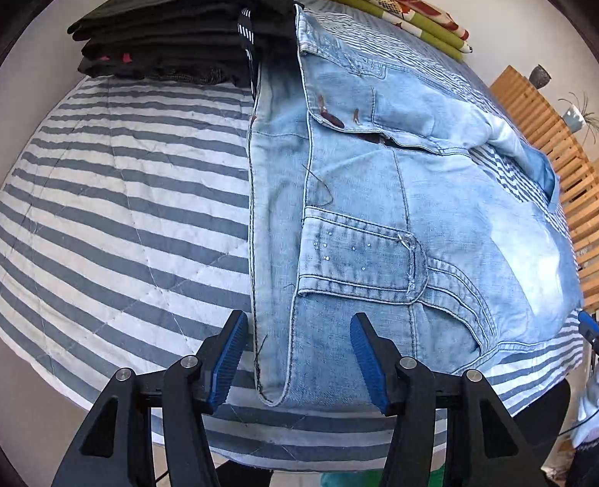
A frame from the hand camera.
In camera coordinates, the back pocket located at (359, 260) has a depth of 147 millimeters.
In camera coordinates, point (390, 213) has a depth of 170 millimeters.
In camera coordinates, point (395, 178) has a depth of 189 millimeters.
In camera coordinates, point (308, 312) has a depth of 126 millimeters.
In camera coordinates, point (442, 189) has a depth of 197 millimeters.
In camera coordinates, point (359, 168) has a depth of 183 millimeters.
distance from point (308, 312) to the back pocket located at (359, 260) is roughly 48 millimeters
In this image, the depth of point (311, 400) is roughly 109 millimeters.
